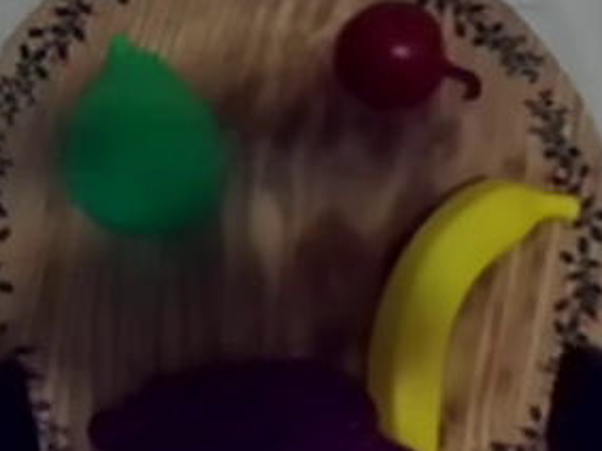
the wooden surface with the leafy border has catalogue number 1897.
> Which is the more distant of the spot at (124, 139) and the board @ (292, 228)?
the board @ (292, 228)
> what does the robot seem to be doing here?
it looks like it's handling or sorting toy fruit and veg on a wooden surface.
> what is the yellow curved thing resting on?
a round wooden board
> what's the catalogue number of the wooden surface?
1897
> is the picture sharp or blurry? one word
blurry
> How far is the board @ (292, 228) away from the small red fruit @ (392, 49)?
around 86 millimetres
